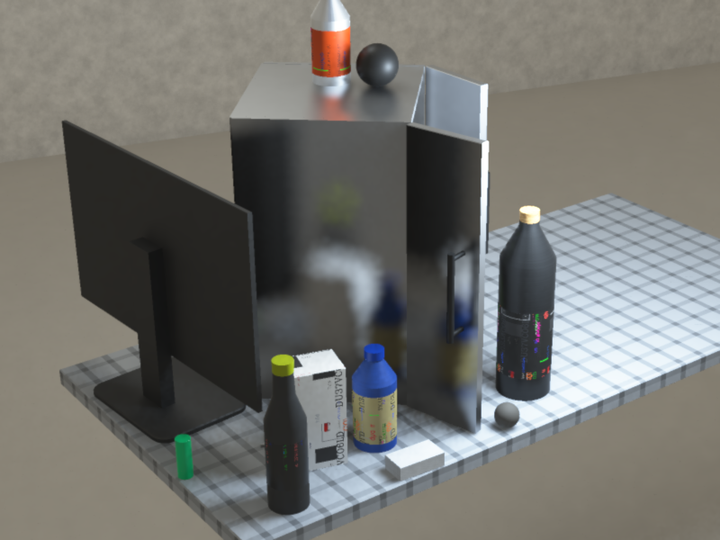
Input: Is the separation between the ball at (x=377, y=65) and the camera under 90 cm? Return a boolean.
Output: False
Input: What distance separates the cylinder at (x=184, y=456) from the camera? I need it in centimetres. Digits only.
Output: 202
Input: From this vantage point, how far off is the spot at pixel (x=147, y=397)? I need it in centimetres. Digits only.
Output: 223
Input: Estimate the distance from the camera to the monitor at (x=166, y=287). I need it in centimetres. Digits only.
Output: 213
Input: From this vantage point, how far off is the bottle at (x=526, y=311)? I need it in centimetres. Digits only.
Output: 216
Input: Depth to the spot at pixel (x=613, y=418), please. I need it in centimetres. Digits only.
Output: 357
